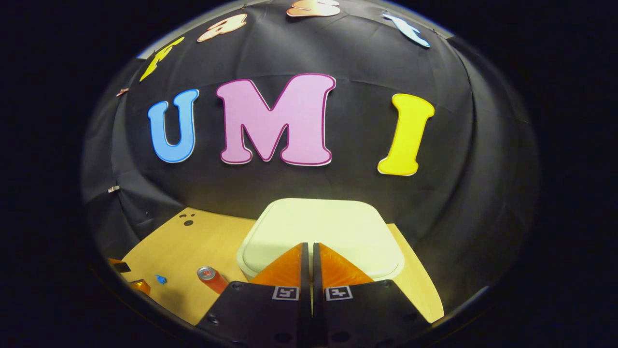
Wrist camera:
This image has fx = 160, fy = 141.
How much extra depth does the spot at pixel 259,142 have over the bin lid seen at 321,227 (m)? Reply in plain English.
The gap is 0.202 m.

So how far away from us is the spot at pixel 334,153 in this picture (m)? Reply in plain English.
I'd estimate 0.430 m.

Is the spot at pixel 183,187 more distant from the camera than 0.44 m?
Yes.

